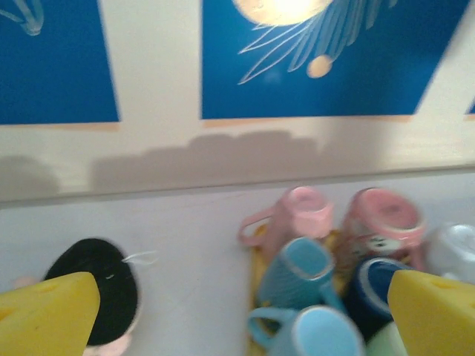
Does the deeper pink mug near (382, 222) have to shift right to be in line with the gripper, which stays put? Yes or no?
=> No.
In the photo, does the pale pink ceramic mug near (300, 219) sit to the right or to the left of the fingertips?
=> Right.
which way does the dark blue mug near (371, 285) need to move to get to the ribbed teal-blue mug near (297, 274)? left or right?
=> Left.
